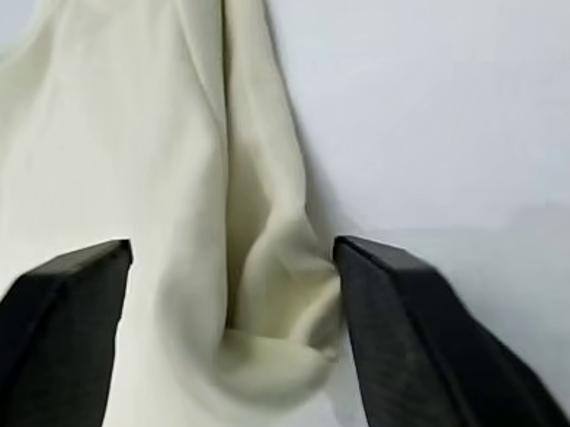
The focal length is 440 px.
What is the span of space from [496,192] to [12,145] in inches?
9.95

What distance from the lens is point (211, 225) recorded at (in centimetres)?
11.3

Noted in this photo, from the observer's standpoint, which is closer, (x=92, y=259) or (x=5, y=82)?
(x=92, y=259)

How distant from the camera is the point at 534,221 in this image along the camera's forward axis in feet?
0.281

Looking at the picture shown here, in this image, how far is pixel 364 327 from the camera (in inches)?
3.09

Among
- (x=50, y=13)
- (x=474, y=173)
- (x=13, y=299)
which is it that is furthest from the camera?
(x=50, y=13)

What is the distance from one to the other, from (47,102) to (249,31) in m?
0.148

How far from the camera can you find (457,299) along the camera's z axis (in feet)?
0.215

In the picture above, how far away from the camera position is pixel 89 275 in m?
0.077

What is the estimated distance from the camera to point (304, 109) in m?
0.120

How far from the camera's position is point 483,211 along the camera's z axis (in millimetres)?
91

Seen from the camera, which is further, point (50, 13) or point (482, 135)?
point (50, 13)

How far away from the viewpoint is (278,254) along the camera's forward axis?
9.8 cm

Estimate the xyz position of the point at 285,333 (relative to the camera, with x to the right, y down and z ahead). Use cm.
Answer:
(0.0, 2.8, 9.9)

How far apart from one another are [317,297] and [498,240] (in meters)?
0.038

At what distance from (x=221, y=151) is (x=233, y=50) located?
0.034m

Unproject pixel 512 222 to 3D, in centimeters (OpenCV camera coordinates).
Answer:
(4.4, 0.2, 8.7)

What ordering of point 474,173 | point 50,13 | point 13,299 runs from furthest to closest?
point 50,13
point 474,173
point 13,299

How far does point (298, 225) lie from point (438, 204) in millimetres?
30

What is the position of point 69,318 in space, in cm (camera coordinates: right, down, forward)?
(-3.5, 1.7, 6.8)

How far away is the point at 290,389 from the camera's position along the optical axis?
0.096 metres

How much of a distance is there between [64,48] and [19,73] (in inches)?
2.02
